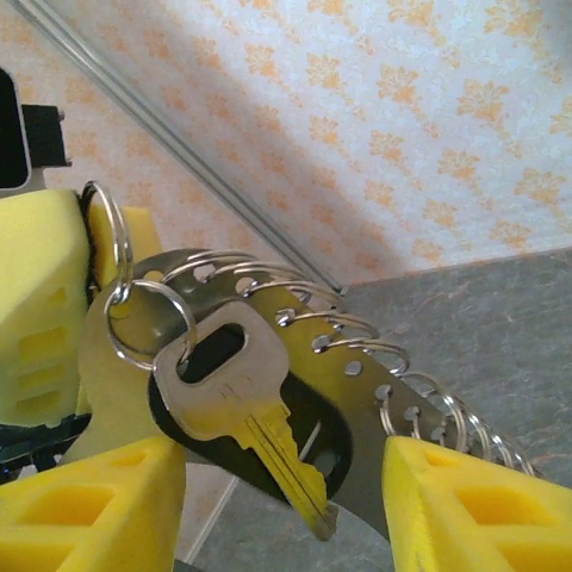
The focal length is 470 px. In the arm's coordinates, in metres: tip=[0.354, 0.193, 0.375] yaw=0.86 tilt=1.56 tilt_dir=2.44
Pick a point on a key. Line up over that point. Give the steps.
Key: pixel (237, 404)
Where the gripper would land: (285, 457)
Error right in the picture ≈ 0.000 m
Error up in the picture ≈ 0.005 m
Picture right, in the arm's axes = (cos(yaw), sin(yaw)) = (cos(0.86), sin(0.86)) = (0.652, 0.758)
Picture up, in the arm's axes = (-sin(yaw), cos(yaw)) = (-0.758, 0.652)
Move = error right × picture right + error up × picture up = 0.000 × (0.652, 0.758) + 0.005 × (-0.758, 0.652) = (-0.004, 0.003) m
Target = tip + move = (0.354, 0.193) + (-0.004, 0.003) = (0.350, 0.196) m
Distance to move = √((-0.004)² + 0.003²) = 0.005 m
Lined up before moving (within 0.02 m)? 0.005 < 0.02, so yes
